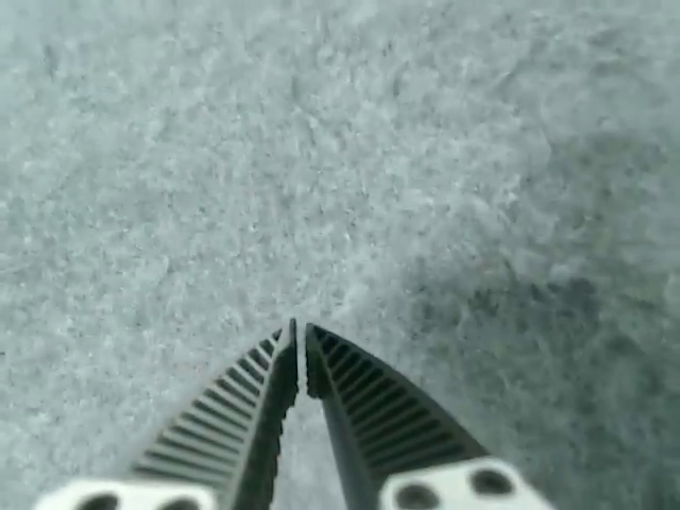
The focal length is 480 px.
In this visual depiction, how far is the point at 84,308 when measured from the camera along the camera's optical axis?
0.243m

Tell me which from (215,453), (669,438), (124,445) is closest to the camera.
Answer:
(215,453)

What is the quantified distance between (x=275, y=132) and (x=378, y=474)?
0.181 meters

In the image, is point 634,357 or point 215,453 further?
point 634,357

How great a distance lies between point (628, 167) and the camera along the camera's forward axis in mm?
177

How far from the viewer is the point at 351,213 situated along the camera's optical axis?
8.22 inches

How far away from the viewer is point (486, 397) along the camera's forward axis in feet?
0.575

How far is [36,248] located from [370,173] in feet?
0.615

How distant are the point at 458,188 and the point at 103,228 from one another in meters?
0.178

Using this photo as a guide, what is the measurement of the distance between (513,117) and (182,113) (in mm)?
162

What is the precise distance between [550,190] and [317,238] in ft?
0.312

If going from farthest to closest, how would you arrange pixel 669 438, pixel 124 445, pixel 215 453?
pixel 124 445
pixel 669 438
pixel 215 453

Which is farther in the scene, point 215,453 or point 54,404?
point 54,404

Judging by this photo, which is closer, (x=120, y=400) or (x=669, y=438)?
(x=669, y=438)

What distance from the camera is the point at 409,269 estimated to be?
195 mm

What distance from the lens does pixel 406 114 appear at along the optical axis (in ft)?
0.692

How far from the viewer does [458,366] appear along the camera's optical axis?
18.0 cm

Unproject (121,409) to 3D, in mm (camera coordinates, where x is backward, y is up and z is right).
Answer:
(-222, -72, -95)

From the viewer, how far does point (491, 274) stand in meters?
0.184

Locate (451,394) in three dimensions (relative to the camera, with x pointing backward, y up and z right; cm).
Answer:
(-17.9, -5.2, 4.5)

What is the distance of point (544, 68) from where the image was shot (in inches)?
7.71

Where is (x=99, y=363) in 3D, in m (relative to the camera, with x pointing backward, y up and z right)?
(-0.232, -0.053, -0.110)

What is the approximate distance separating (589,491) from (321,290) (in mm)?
118
